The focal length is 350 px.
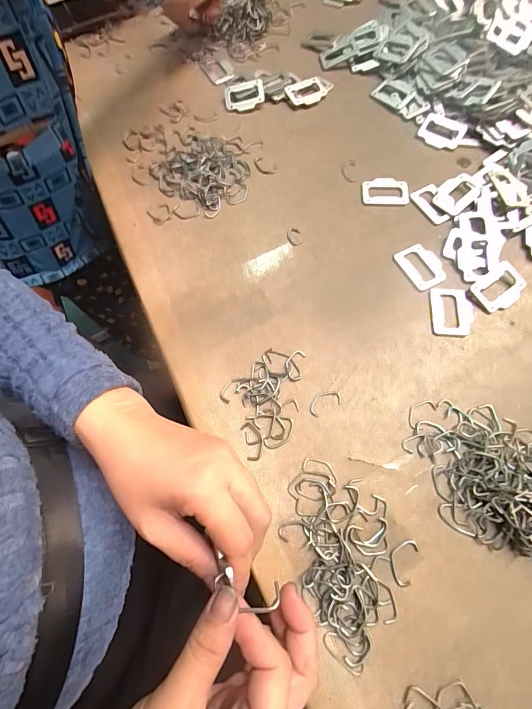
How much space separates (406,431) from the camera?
0.314 m

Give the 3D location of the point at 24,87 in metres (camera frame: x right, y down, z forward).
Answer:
(-0.247, -0.273, 0.360)

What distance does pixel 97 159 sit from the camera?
0.448 m

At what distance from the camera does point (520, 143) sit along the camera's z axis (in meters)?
0.414

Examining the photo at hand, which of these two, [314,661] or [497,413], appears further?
[497,413]

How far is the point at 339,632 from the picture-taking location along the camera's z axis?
261mm

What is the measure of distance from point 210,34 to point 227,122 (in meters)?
0.188

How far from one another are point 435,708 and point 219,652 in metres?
0.192

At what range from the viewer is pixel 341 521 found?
0.946 feet

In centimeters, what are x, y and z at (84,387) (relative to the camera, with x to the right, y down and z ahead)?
(-11.9, 2.2, 22.9)

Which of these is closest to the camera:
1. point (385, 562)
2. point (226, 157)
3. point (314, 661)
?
point (314, 661)

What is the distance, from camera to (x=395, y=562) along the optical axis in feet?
0.908

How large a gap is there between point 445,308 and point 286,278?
0.543ft

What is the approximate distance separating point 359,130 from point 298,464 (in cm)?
42.4

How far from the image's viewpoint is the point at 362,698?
24.4cm

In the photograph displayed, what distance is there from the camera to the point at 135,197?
0.423m

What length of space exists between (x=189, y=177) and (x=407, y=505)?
425 mm

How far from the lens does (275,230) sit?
0.397 m

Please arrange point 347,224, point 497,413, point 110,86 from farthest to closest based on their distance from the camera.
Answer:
point 110,86 > point 347,224 > point 497,413

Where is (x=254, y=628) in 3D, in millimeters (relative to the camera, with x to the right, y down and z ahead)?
(-6, 138, 177)

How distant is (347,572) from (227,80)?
2.007 ft

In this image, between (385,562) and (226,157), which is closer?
(385,562)
